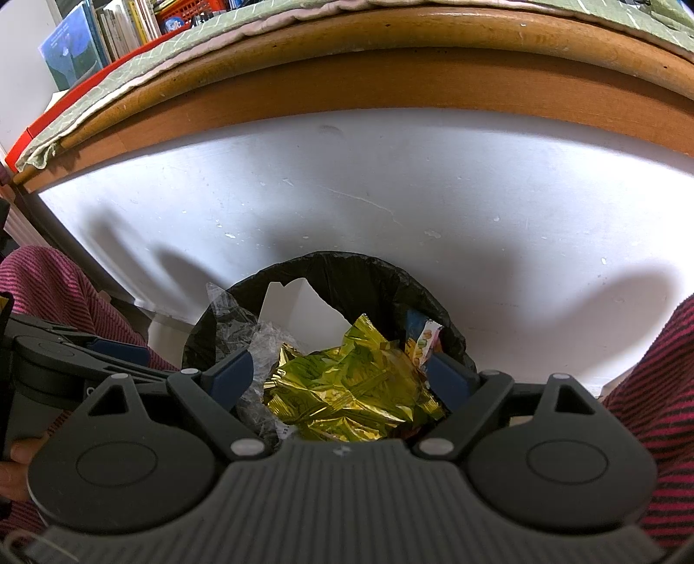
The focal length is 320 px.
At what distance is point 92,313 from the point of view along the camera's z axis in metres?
0.290

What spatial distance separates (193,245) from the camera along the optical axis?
45.4 cm

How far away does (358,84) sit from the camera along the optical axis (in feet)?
0.560

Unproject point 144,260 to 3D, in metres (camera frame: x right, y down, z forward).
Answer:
(-0.410, -0.034, 0.575)

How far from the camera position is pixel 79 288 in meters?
0.271

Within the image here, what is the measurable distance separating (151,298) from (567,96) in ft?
3.065

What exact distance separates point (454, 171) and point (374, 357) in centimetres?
19.6

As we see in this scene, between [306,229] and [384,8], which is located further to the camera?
[306,229]

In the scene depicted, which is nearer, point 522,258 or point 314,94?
point 314,94

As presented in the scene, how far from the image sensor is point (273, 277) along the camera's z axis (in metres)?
0.380

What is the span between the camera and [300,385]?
26.4 centimetres

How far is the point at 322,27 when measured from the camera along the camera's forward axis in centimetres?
13.5

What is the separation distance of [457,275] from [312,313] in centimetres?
17.6

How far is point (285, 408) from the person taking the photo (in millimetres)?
261

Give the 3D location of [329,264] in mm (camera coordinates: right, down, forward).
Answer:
(-16, -13, 369)

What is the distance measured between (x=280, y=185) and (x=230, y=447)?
0.916 ft

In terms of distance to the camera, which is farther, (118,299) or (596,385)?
(118,299)

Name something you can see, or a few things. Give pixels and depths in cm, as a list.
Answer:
- black bag [347, 273]: 36.8 cm
- worktop [347, 87]: 17.5 cm
- white panel [391, 195]: 27.3 cm
- crumpled gold-and-green wrapper [347, 386]: 27.3 cm
